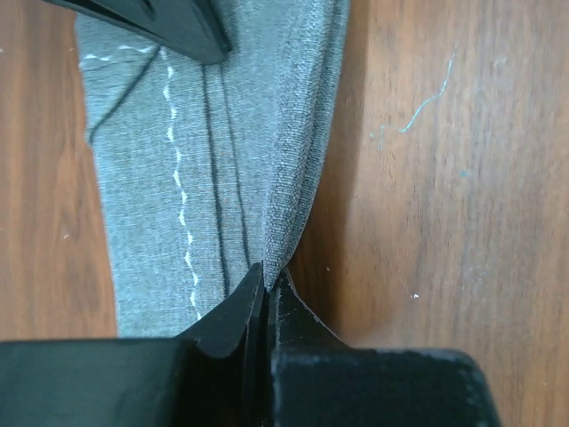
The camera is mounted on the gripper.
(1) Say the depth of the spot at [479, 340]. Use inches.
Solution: 6.8 in.
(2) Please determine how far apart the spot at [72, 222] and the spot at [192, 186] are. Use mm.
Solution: 103 mm.
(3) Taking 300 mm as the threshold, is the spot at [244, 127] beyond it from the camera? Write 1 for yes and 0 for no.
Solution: 0
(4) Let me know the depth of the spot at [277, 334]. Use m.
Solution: 0.078 m.
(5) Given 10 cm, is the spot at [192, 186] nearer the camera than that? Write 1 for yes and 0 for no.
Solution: 0
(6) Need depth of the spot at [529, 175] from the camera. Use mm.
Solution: 161 mm.
